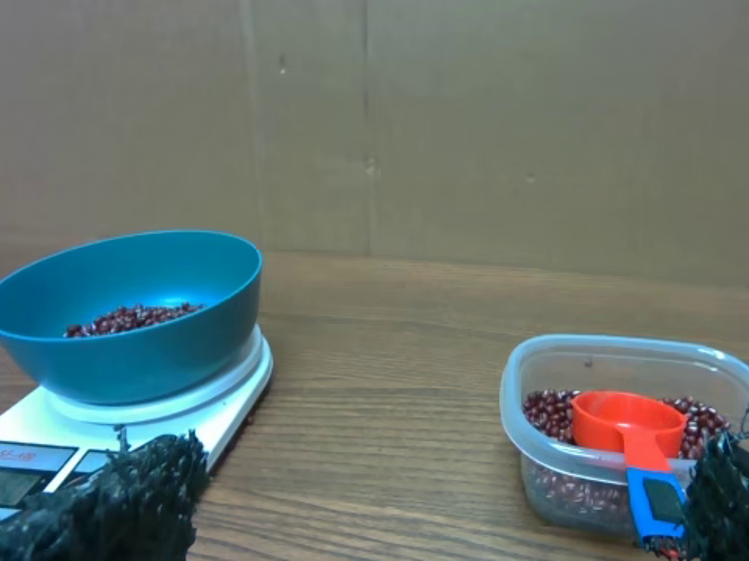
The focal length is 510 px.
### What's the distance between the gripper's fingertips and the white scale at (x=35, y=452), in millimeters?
340 mm.

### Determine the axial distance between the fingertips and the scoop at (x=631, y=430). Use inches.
5.5 in.

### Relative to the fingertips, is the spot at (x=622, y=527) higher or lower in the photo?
Lower.

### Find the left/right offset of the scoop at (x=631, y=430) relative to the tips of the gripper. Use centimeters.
Right: 9.5 cm.

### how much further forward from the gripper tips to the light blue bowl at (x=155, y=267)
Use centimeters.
31.3 cm.

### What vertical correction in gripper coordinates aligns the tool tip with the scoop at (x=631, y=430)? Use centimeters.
Down: 11.4 cm.

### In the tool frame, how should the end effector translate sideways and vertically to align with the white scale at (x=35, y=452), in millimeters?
Left: 257 mm, then down: 154 mm.

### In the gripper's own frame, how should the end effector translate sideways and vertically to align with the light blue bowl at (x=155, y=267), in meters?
Left: 0.250 m, then down: 0.095 m.

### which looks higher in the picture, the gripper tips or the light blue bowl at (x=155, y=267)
The light blue bowl at (x=155, y=267).

